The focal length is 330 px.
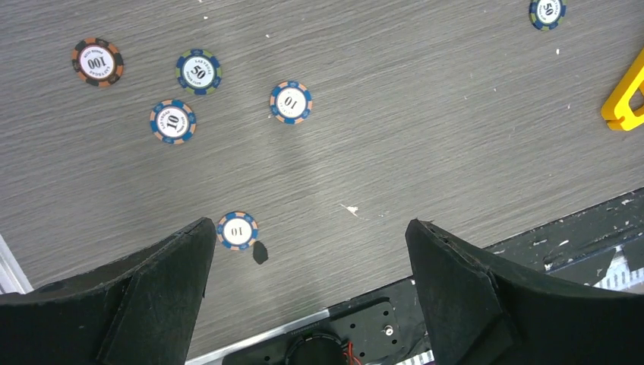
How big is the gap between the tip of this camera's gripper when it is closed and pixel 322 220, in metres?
0.198

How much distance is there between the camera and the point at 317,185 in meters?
0.338

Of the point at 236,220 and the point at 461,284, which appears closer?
the point at 461,284

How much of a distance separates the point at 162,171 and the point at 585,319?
12.81 inches

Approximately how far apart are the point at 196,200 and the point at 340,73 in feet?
0.616

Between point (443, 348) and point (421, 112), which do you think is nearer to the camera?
point (443, 348)

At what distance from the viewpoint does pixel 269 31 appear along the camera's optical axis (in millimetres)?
301

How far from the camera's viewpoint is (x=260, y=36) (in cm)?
30.1

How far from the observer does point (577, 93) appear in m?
0.362

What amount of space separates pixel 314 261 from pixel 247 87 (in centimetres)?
19.1

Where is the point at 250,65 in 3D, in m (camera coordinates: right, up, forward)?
(-0.066, 0.109, 0.305)

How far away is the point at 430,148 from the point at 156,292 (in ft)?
1.023

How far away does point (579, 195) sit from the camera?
1.278 ft

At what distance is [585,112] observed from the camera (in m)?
0.368

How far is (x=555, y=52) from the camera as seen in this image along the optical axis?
1.143 feet

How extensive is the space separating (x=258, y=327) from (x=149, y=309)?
0.300 meters

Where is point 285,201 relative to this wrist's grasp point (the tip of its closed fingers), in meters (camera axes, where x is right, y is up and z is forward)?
(-0.034, 0.000, 0.186)

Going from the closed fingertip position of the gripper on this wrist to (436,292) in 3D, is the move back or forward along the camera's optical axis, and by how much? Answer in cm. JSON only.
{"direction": "back", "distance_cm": 3.5}

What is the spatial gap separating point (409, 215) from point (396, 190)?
3.3cm

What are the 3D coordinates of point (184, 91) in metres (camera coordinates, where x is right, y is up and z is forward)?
(-0.126, 0.084, 0.300)

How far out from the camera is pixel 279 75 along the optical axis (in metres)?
0.310

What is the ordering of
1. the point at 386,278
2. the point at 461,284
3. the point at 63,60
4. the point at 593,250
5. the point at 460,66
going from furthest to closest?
the point at 593,250 → the point at 386,278 → the point at 460,66 → the point at 63,60 → the point at 461,284

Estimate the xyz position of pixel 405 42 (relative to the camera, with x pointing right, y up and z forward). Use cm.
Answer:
(8.2, 13.8, 32.2)

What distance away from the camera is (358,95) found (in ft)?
1.068

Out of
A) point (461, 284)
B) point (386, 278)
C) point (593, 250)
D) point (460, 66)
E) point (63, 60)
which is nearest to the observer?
point (461, 284)

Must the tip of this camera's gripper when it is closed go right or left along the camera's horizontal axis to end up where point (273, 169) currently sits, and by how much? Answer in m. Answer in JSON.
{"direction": "left", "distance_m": 0.045}

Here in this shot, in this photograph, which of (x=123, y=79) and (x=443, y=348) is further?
(x=123, y=79)
